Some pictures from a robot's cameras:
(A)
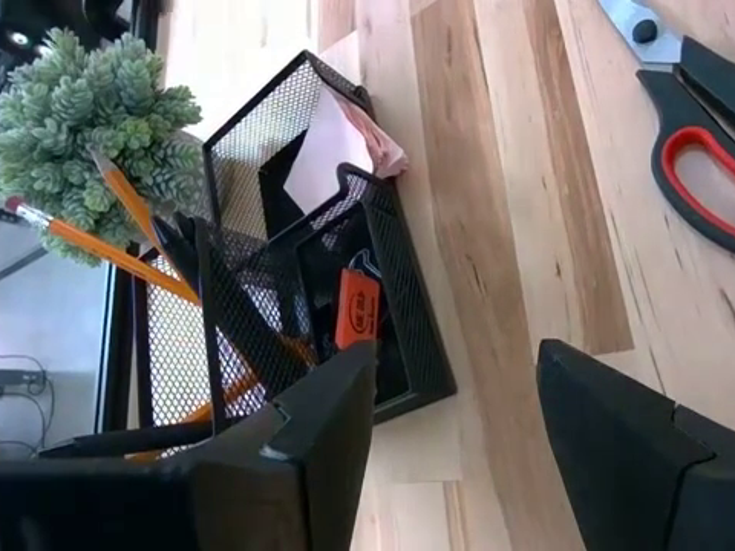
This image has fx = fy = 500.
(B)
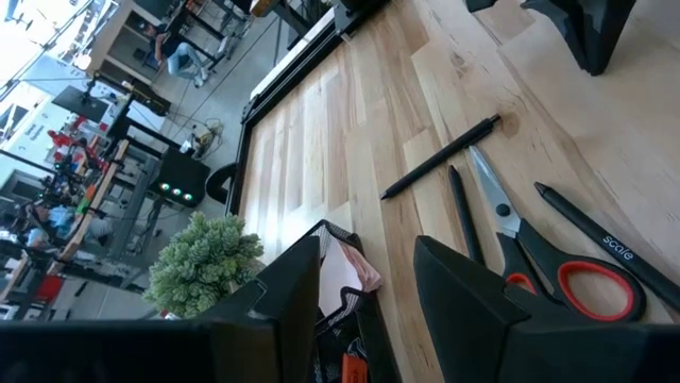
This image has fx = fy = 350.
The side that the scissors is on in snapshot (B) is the right.
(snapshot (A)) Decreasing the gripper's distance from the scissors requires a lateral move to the right.
